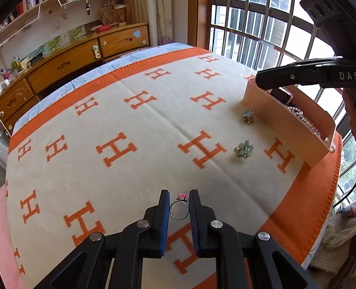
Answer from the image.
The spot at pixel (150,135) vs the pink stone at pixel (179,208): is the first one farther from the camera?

yes

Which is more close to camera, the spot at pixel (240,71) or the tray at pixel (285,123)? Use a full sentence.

Measured from the camera, the closer of the spot at pixel (240,71) and the tray at pixel (285,123) is the tray at pixel (285,123).

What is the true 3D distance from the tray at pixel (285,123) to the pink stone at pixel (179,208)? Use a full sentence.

In the real scene, the tray at pixel (285,123) and the pink stone at pixel (179,208) are separated by 19.8 centimeters, point to point.

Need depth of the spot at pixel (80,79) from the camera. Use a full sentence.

Seen from the camera, the spot at pixel (80,79) lies at a depth of 36.2 centimeters.

